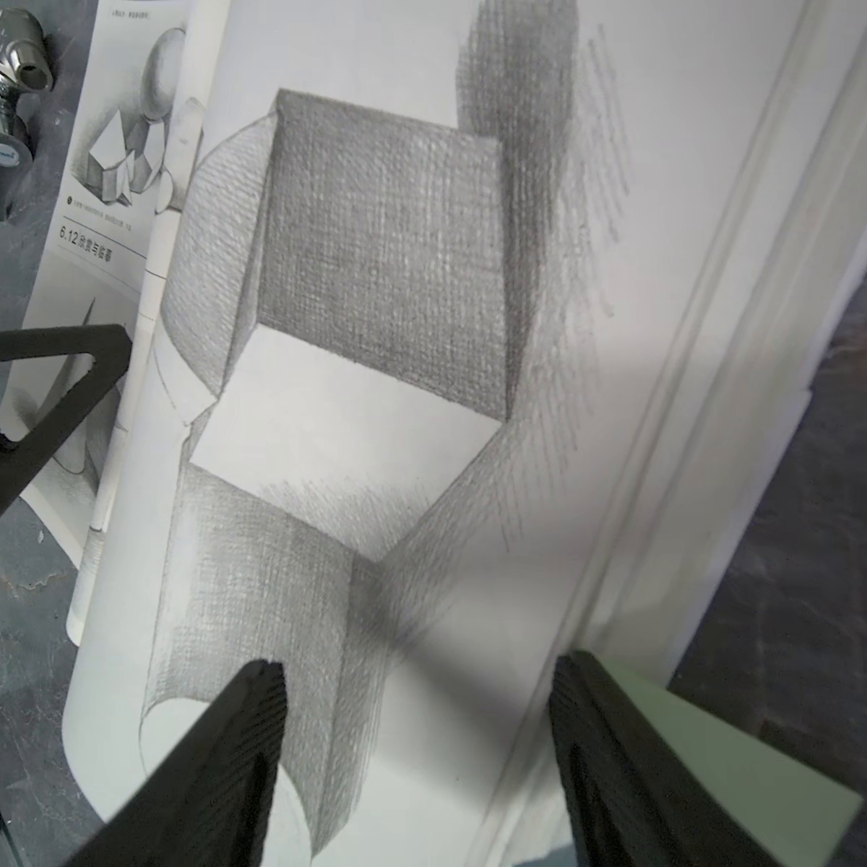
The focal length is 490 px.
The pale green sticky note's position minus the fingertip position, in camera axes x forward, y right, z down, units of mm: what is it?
-5, 70, 17

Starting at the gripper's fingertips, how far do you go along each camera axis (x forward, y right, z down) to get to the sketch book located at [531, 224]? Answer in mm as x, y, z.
5, 23, -89

